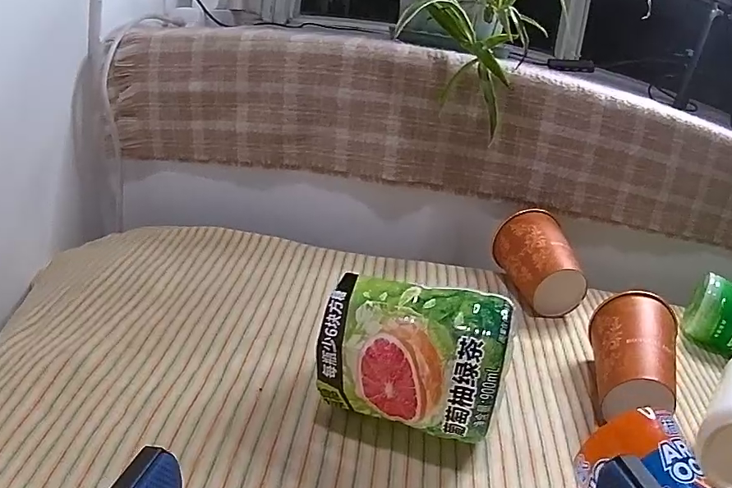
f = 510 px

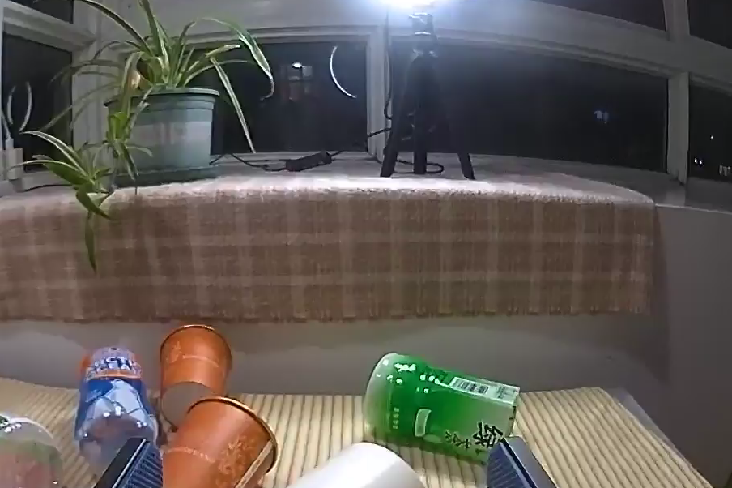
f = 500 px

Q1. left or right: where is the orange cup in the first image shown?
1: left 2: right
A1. 2: right

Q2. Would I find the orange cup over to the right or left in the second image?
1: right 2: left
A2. 2: left

